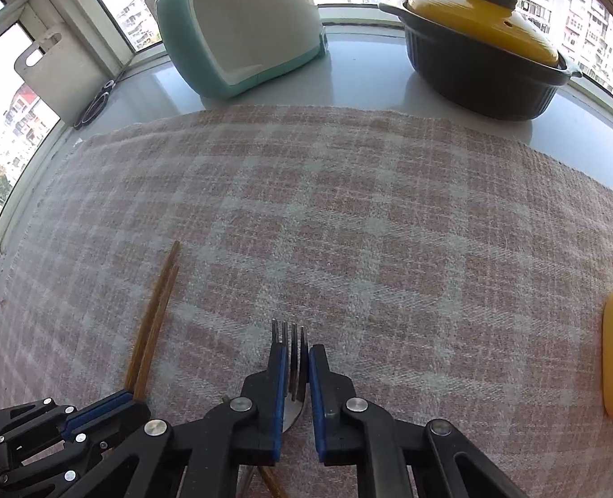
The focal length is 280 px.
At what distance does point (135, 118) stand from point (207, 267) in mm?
283

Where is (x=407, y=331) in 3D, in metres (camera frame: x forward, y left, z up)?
(0.128, -0.051, -0.041)

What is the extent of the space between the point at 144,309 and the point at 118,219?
0.325 feet

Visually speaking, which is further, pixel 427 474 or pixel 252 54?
pixel 252 54

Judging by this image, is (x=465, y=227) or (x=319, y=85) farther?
(x=319, y=85)

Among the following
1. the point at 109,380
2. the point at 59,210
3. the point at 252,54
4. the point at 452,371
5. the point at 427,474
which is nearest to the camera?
the point at 427,474

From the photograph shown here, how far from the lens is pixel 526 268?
0.13 m

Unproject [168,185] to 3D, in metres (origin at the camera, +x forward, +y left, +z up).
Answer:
(0.205, 0.113, 0.056)

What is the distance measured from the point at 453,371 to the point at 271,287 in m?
0.11

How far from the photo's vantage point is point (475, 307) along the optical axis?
0.13 m

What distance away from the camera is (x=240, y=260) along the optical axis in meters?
0.16

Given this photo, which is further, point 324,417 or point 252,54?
point 252,54

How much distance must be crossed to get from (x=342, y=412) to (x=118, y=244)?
212mm

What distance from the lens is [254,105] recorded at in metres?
0.23

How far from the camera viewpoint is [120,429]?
100mm

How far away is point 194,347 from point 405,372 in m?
0.12

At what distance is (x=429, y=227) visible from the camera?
15.0cm

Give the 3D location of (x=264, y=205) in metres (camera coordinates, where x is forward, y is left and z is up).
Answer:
(0.176, 0.027, 0.028)

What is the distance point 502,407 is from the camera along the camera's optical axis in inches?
3.93

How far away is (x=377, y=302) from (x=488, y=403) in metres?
0.08

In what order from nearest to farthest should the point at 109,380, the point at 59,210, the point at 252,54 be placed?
the point at 109,380 → the point at 252,54 → the point at 59,210

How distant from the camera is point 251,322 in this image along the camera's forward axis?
0.474ft

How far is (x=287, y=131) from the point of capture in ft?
0.67
